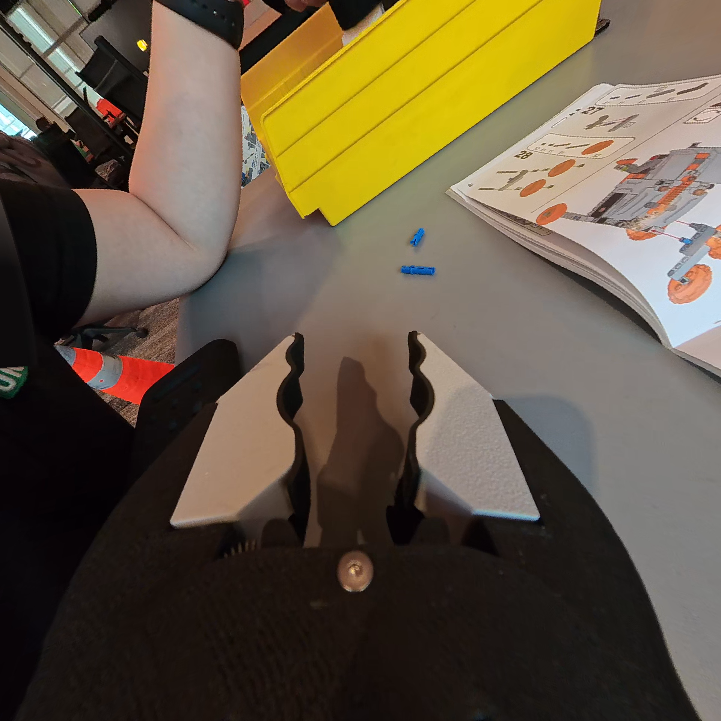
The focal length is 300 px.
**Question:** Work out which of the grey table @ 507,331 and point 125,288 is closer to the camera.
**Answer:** The grey table @ 507,331

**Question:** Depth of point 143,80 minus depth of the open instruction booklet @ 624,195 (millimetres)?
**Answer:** Around 1101 mm

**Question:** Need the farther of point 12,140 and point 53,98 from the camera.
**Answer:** Point 53,98

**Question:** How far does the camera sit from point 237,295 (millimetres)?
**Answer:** Around 311 mm

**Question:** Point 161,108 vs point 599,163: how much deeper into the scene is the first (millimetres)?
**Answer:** Around 91 mm

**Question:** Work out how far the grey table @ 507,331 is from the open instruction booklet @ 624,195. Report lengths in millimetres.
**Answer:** Around 81 mm

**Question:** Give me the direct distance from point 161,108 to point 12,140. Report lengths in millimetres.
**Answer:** Around 2736 mm

